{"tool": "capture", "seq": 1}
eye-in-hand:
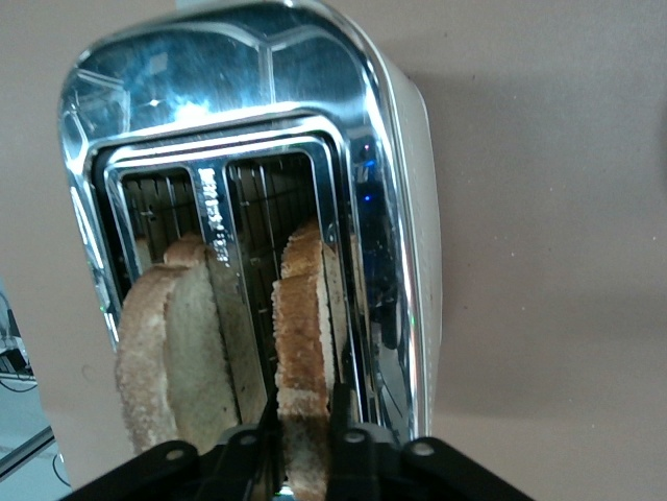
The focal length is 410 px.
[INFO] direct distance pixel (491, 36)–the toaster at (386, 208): 20.7 cm
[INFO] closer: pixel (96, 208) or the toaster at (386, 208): the toaster at (386, 208)
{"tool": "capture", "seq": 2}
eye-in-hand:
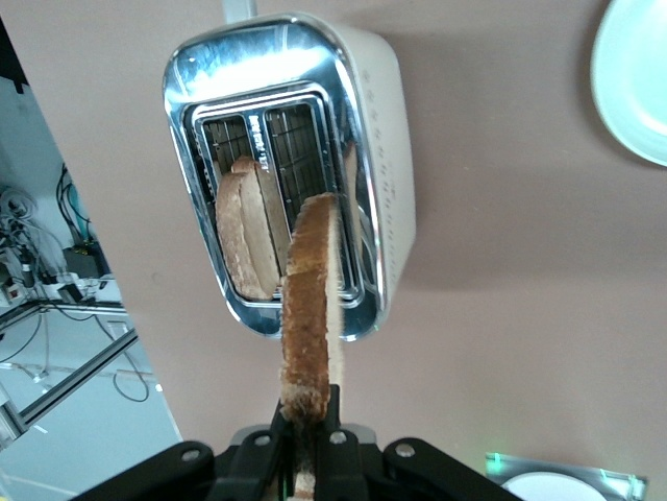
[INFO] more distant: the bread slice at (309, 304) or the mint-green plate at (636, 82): the mint-green plate
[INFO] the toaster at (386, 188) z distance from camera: 30.9 cm
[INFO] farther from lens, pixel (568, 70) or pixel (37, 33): pixel (37, 33)
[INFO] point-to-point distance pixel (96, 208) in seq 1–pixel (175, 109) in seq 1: 6.3 cm
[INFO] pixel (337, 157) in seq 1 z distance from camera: 14.4 cm
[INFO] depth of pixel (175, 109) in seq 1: 15.4 cm
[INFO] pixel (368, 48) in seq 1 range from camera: 13.7 cm
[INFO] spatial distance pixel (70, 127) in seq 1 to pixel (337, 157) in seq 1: 11.8 cm
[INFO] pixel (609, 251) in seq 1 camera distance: 29.3 cm
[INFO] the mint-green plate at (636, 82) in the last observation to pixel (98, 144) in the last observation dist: 62.8 cm
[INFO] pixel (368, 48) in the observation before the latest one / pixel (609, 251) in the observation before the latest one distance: 25.4 cm
